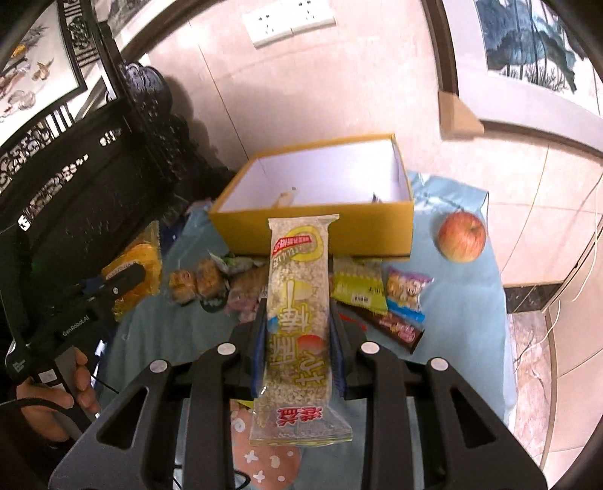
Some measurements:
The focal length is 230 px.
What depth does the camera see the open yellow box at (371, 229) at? 306 millimetres
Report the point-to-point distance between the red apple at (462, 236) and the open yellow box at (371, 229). 134 millimetres
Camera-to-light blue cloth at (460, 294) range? 266 millimetres
